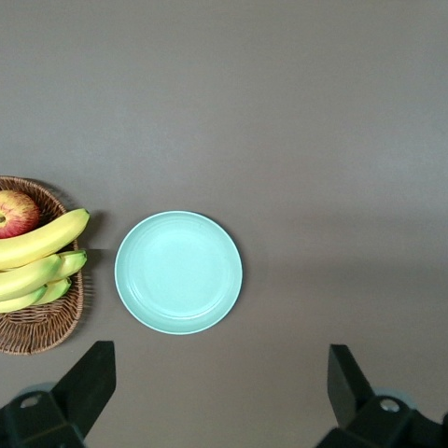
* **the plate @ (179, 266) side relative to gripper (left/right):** Left
